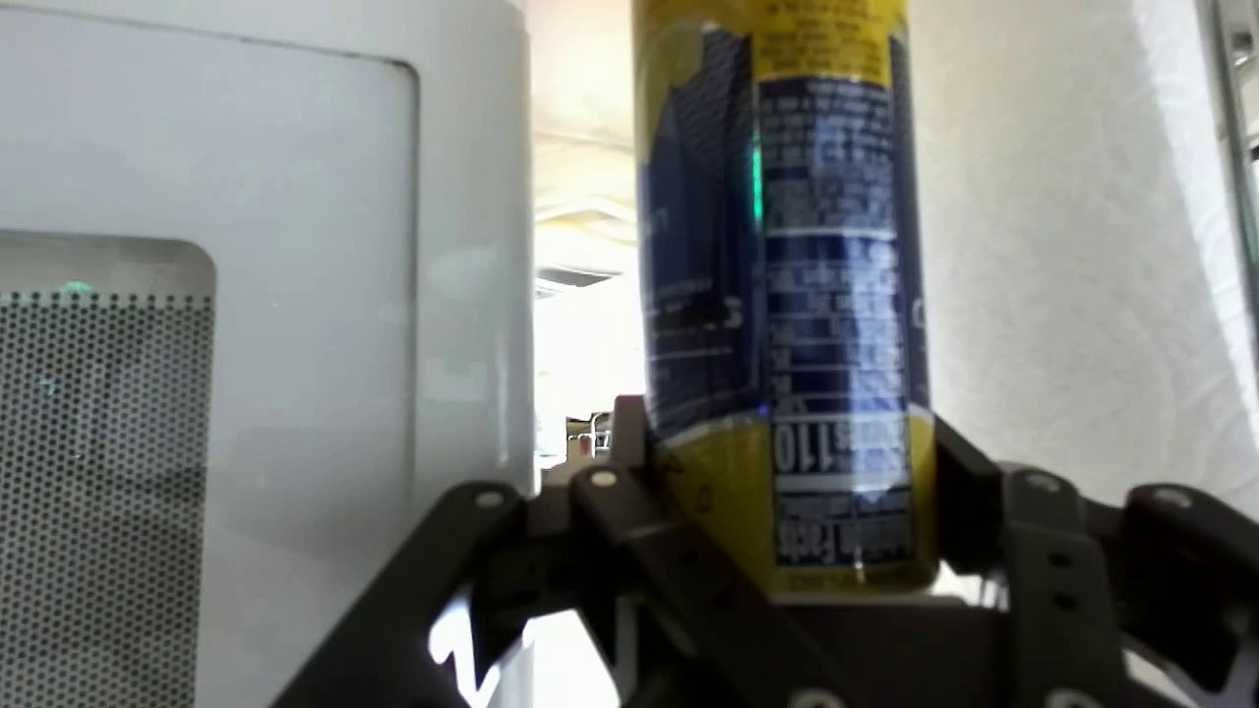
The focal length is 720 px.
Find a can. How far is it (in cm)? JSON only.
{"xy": [784, 313], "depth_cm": 12.0}
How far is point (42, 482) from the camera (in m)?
0.129
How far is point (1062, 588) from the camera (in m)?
0.089
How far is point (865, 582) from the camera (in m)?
0.117
